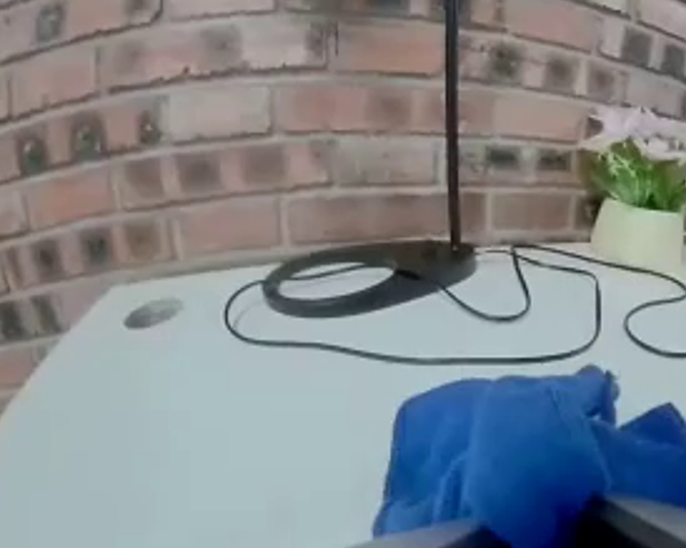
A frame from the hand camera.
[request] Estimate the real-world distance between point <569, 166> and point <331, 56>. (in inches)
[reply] 12.5
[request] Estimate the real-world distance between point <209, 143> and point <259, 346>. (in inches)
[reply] 9.4
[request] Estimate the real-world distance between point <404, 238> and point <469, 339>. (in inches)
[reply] 8.6
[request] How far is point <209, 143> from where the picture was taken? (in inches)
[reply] 16.9
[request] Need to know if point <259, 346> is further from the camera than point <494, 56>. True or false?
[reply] False
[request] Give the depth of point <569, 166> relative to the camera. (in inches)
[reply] 16.9
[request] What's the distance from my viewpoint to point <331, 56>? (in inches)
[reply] 15.6
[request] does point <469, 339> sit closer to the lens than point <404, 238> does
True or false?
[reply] True
